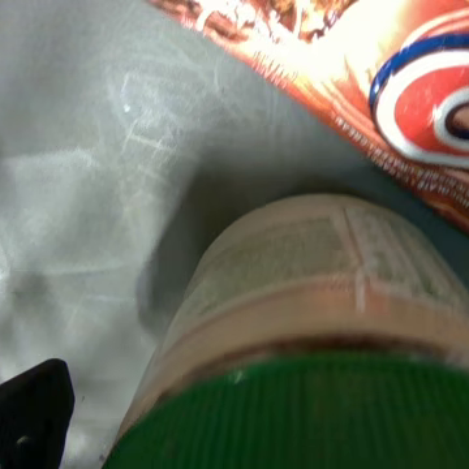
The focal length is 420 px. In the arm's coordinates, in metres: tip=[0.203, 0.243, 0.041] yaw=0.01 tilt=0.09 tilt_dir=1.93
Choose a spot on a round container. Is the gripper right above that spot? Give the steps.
Round container: pixel (331, 323)
Where the gripper would land: (268, 322)
Gap right in the picture ≈ 0.010 m
Gap up in the picture ≈ 0.034 m
Picture right, in the arm's axes = (cos(yaw), sin(yaw)) = (cos(0.01), sin(0.01)) = (1.000, 0.010)
Picture up, in the arm's axes = (-sin(yaw), cos(yaw)) = (-0.010, 1.000)
Move = gap right × picture right + gap up × picture up = 0.010 × (1.000, 0.010) + 0.034 × (-0.010, 1.000) = (0.010, 0.034) m
Goal = tip + move = (0.203, 0.243) + (0.010, 0.034) = (0.213, 0.277) m
Distance to move = √(0.010² + 0.034²) = 0.035 m
Lined up (within 0.02 m)? 0.035 ≥ 0.02, so no
